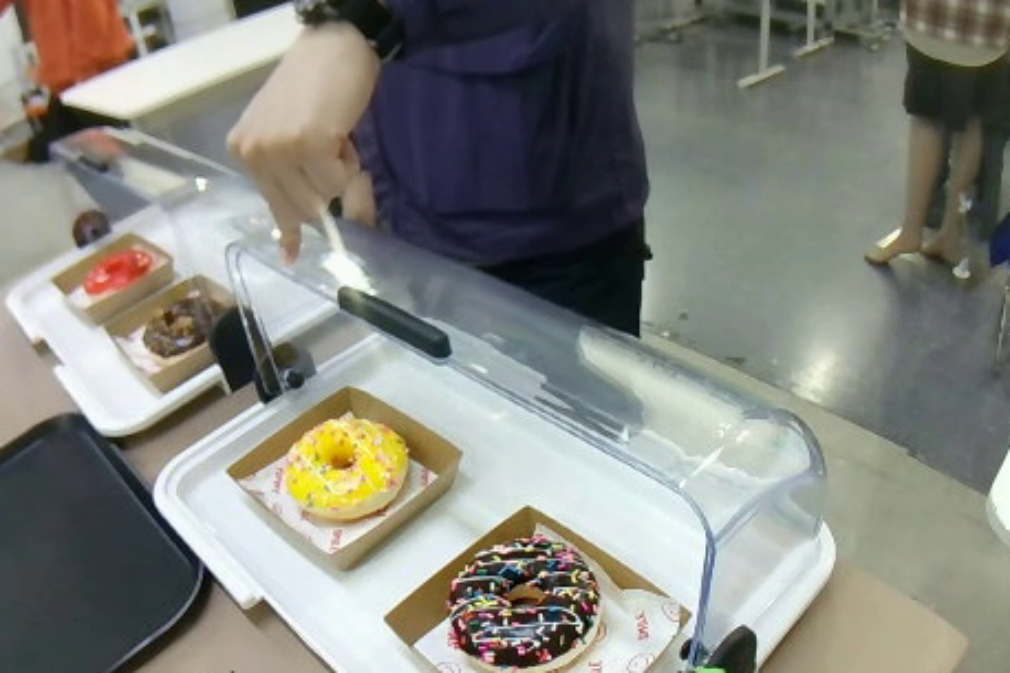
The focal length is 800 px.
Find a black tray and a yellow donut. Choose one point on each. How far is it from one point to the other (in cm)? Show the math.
Black tray: at (38, 577), depth ≈ 57.6 cm
Yellow donut: at (347, 466), depth ≈ 61.1 cm
Difference across the image ≈ 28.2 cm
Depth difference = 61.1 - 57.6 = 3.5 cm
Total distance = √(difference across the image² + depth difference²) = √(28.2² + 3.5²) = 28.4 cm
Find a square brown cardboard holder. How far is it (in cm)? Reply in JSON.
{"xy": [431, 446], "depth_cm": 60.4}
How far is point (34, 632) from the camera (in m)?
0.533
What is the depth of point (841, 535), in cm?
160.6
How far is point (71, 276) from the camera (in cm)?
92.7
